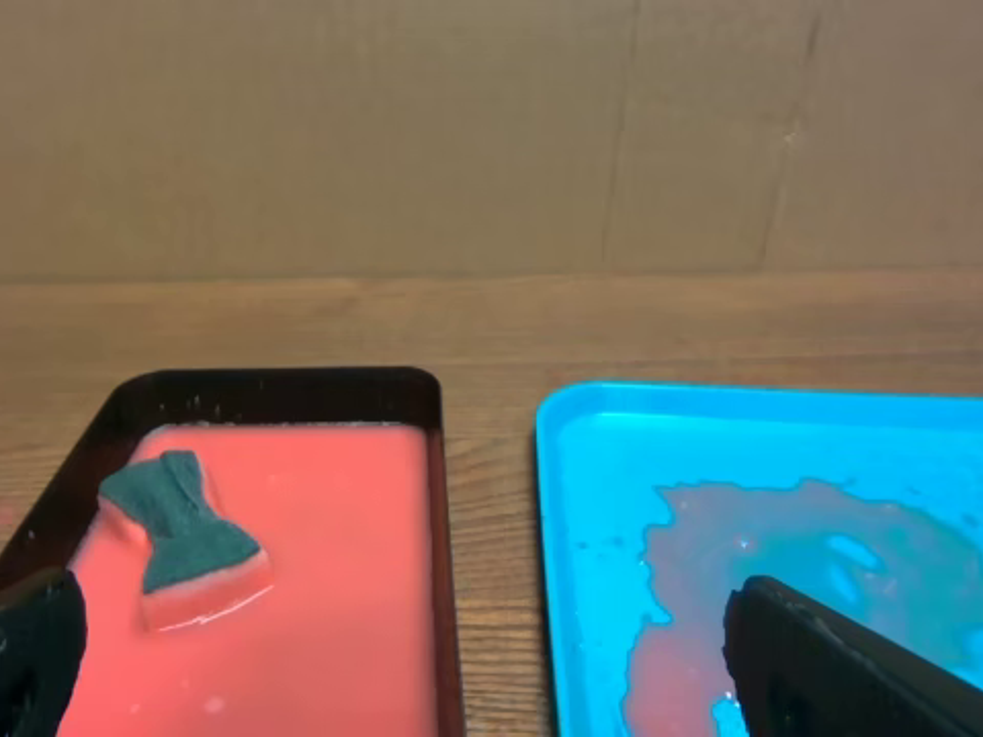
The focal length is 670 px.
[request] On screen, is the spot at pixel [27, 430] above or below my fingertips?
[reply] Above
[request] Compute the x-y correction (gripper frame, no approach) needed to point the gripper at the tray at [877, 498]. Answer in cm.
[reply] Right: 24.4cm, down: 13.8cm
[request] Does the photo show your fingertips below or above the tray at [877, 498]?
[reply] Below
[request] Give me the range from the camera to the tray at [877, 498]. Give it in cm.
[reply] 34.1cm
